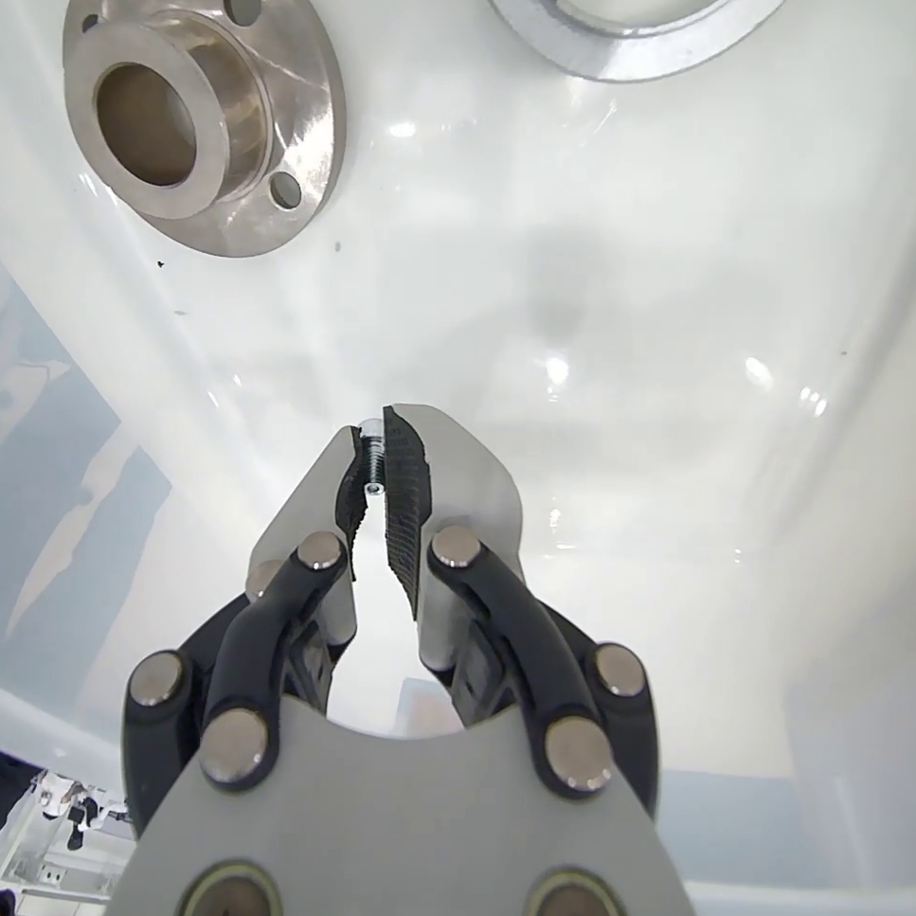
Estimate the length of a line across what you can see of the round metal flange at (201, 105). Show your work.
Physical span ≈ 4.7 cm
Opposite edges: (65, 105), (344, 105)
Apparent span = 344 - 65 = 279 px
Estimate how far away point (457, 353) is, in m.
0.119
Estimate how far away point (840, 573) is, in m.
0.150
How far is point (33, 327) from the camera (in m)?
0.144
